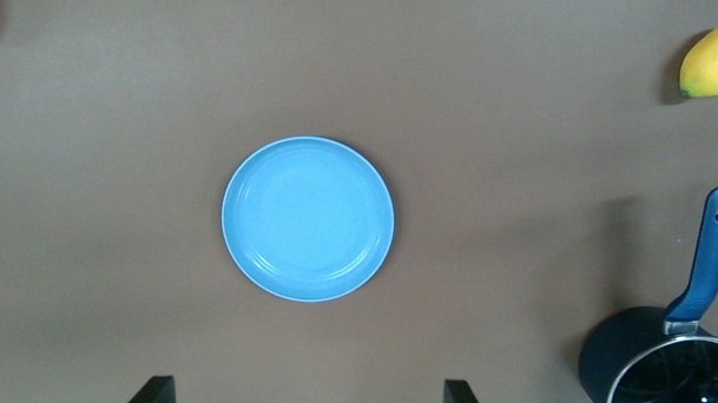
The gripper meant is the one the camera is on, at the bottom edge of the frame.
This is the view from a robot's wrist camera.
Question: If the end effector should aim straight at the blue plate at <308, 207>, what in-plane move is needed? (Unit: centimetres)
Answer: About 2.7 centimeters left and 3.5 centimeters up.

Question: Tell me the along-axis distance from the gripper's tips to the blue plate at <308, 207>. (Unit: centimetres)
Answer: About 38.1 centimeters.

